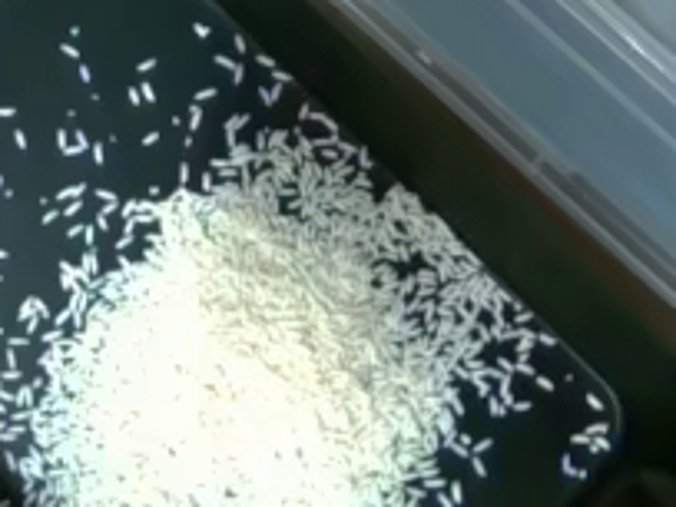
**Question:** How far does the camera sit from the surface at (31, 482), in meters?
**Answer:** 0.327m.

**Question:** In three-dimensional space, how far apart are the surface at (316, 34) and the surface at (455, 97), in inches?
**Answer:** 1.9in.

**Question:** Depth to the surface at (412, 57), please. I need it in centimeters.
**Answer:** 35.9cm.

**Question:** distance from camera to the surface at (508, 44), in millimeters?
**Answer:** 323mm.

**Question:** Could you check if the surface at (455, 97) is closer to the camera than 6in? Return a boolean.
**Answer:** False

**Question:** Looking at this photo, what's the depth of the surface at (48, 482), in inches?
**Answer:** 12.9in.

